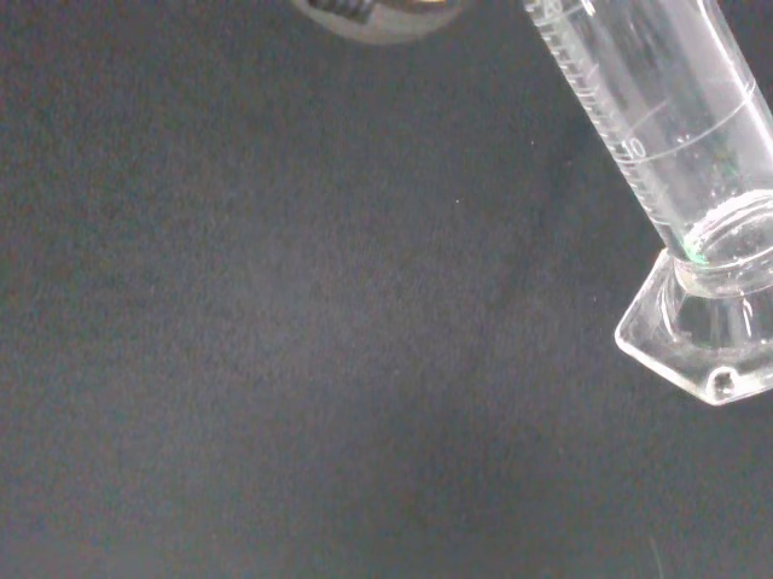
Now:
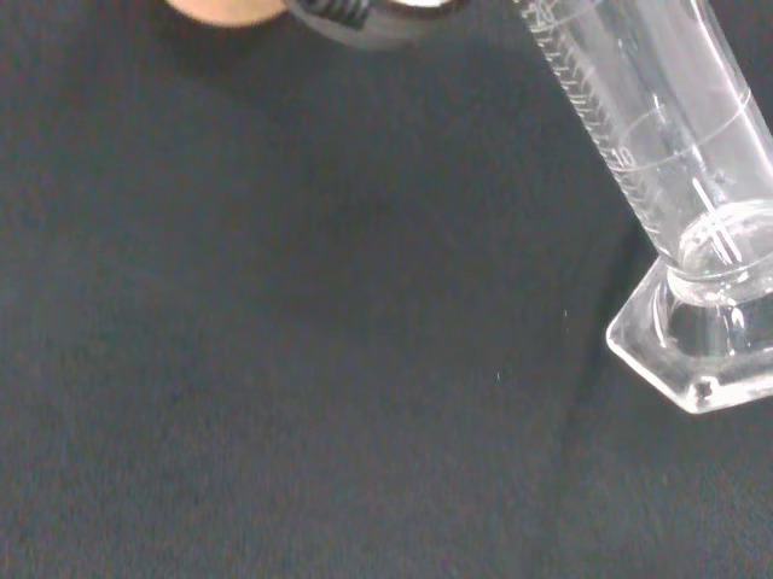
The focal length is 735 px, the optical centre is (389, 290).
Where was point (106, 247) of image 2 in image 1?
[13, 22]
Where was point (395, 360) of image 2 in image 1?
[355, 175]
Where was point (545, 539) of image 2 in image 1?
[482, 346]
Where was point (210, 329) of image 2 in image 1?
[148, 130]
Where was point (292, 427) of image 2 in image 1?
[243, 240]
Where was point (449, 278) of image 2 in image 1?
[419, 89]
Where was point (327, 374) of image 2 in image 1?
[282, 187]
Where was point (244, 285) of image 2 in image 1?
[186, 80]
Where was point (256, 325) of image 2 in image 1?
[202, 128]
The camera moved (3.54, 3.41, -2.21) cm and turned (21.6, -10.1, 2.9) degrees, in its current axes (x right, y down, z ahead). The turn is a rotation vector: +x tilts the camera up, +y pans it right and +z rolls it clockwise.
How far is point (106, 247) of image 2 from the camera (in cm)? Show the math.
Match in image 1: (13, 22)
Lens distortion: small
Without the rotation = (13, 22) rotated by (-21.6, 10.1, -2.9) degrees = (176, 332)
Shift in y = 332 - 247 = 85 px
Pixels from centre = 332 - 290 = 42 px
Depth = (focal length * move down - pixels from centre * move ahead) / shift = (735 * 3.41 - 42 * (-2.21)) / 85 = (2506.35 - (-92.82)) / 85 = 2599.17 / 85 = 30.6 cm
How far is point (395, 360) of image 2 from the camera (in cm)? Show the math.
Match in image 1: (355, 175)
Lens distortion: small
Without the rotation = (355, 175) rotated by (-21.6, 10.1, -2.9) degrees = (488, 455)
Shift in y = 455 - 360 = 95 px
Pixels from centre = 455 - 290 = 165 px
Depth = (focal length * move down - pixels from centre * move ahead) / shift = (735 * 3.41 - 165 * (-2.21)) / 95 = (2506.35 - (-364.65)) / 95 = 2871 / 95 = 30.2 cm
